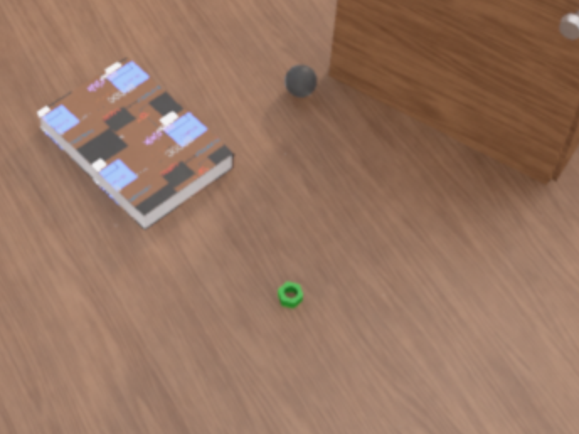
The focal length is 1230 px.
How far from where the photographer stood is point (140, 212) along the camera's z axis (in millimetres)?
1441

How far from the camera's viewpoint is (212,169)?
1490 mm

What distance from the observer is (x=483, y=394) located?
1365 millimetres

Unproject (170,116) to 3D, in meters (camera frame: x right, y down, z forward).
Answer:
(-0.147, -0.124, 1.524)

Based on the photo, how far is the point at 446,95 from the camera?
1.51m

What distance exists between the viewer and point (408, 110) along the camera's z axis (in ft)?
5.16

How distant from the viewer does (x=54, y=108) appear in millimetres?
1523

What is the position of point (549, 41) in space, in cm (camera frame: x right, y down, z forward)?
(28.7, -19.4, 135.2)

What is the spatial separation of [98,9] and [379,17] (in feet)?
1.36

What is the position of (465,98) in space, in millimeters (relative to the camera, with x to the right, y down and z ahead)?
(214, -145, 1496)

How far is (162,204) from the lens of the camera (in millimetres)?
1457

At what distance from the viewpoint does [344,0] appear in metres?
1.49

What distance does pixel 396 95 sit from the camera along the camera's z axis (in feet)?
5.13
